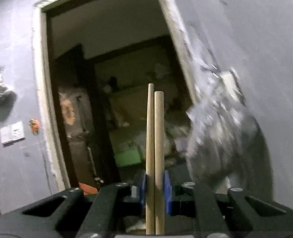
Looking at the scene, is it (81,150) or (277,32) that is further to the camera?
(81,150)

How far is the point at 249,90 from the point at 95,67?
2.05m

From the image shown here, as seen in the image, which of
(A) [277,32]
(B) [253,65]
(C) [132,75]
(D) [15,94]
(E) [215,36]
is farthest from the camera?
(C) [132,75]

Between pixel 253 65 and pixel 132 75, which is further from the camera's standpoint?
pixel 132 75

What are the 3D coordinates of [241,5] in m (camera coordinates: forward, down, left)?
(0.487, -0.303, -0.249)

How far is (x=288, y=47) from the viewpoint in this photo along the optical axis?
1.146 ft

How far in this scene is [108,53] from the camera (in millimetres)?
2335

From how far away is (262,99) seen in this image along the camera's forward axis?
1.812ft

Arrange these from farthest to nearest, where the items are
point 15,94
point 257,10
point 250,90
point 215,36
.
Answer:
point 15,94 → point 215,36 → point 250,90 → point 257,10

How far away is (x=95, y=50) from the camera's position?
2.27 m

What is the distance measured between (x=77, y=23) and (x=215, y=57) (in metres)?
1.37

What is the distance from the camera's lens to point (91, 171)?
174.4 centimetres

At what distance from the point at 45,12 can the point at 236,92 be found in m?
1.19

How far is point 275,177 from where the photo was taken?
0.56 metres

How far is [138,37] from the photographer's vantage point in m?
2.22

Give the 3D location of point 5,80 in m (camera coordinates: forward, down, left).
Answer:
(1.054, -0.220, 0.809)

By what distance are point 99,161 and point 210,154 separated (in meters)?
1.31

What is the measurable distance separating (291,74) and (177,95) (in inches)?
71.81

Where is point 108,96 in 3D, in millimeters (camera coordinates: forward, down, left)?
(2302, -240, 404)

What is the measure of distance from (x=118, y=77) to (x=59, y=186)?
1.58 metres

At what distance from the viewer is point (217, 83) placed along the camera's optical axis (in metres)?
0.72

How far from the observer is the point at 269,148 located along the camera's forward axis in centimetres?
56.7

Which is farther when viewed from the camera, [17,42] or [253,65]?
[17,42]
